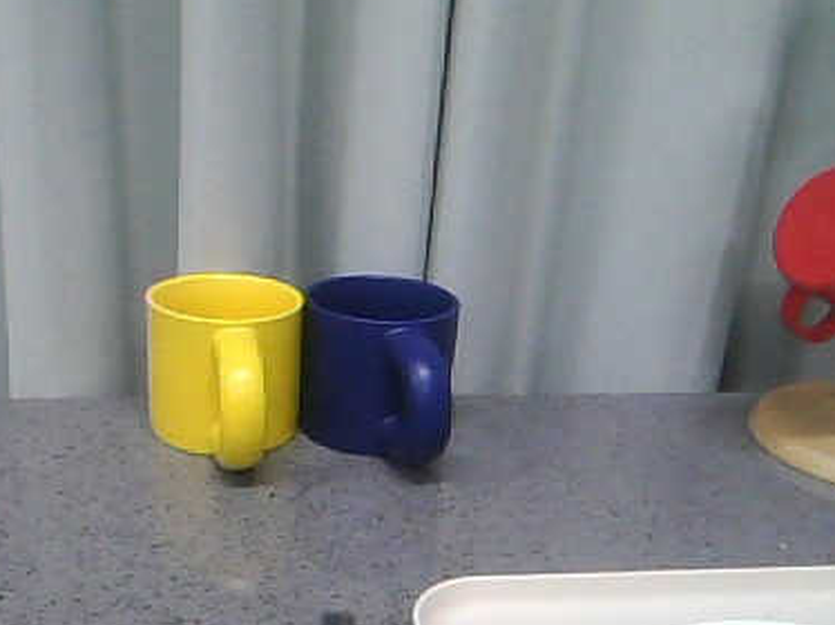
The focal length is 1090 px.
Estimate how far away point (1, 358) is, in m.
0.687
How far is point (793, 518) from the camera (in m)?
0.570
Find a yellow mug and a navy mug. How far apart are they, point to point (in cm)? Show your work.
Yellow mug: at (226, 329), depth: about 57.5 cm
Navy mug: at (380, 333), depth: about 58.0 cm
Offset across the image: about 8.1 cm
Depth offset = 58.0 - 57.5 = 0.5 cm
Distance = sqrt(offset across the image^2 + depth offset^2) = sqrt(8.1^2 + 0.5^2) = 8.1 cm
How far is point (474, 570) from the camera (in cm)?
51.2
